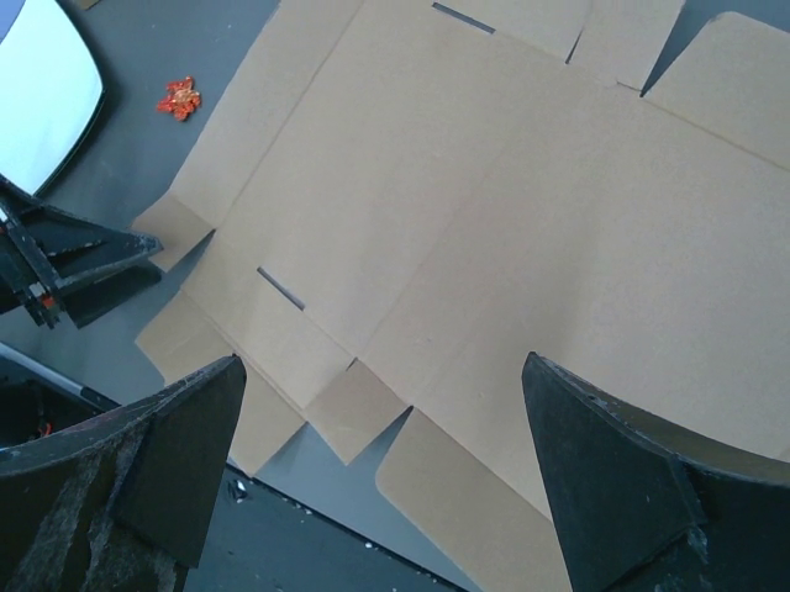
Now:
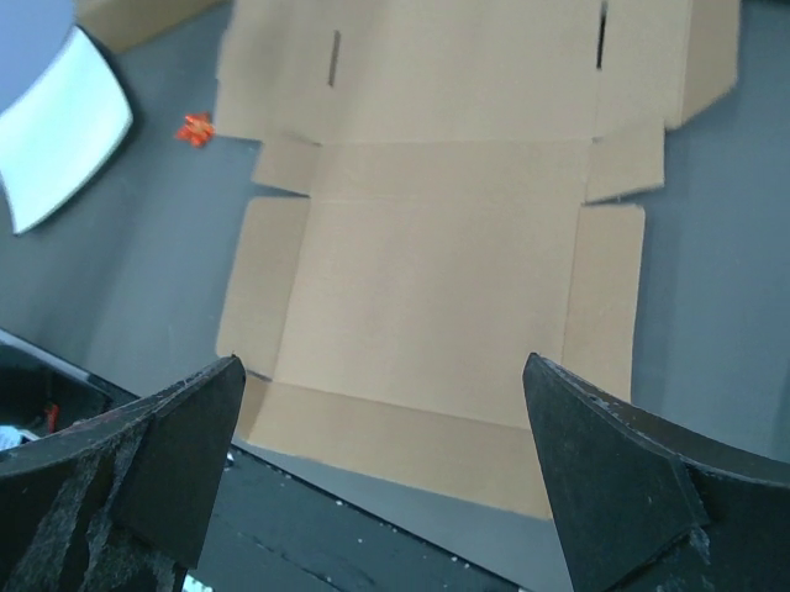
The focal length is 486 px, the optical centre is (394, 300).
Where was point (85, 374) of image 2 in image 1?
[79, 387]
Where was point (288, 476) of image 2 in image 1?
[308, 512]
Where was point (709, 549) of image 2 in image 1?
on the gripper
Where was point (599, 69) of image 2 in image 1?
out of view
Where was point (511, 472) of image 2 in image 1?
hidden
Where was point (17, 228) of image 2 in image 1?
out of view
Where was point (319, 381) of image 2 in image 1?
[338, 402]
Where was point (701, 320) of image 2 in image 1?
out of view
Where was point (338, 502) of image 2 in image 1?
[368, 545]
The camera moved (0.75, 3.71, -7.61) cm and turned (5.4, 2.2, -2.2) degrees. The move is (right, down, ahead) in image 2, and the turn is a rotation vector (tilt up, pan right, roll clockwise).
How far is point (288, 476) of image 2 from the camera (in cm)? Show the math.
In image 1: (308, 512)
Lens distortion: small
With the camera's turn undone = (308, 512) rotated by (-5.4, -2.2, 2.2) degrees = (275, 567)
Disparity in y = 567 - 476 = 91 px
Pixels from centre = 567 - 300 = 267 px
Depth = (focal length · move down - pixels from centre · move ahead) / disparity = (486 · 3.71 - 267 · (-7.61)) / 91 = (1803.06 - (-2031.87)) / 91 = 3834.93 / 91 = 42.1 cm
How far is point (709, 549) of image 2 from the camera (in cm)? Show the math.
In image 1: it moves with the camera, so can't triangulate
Depth ≈ 6.5 cm
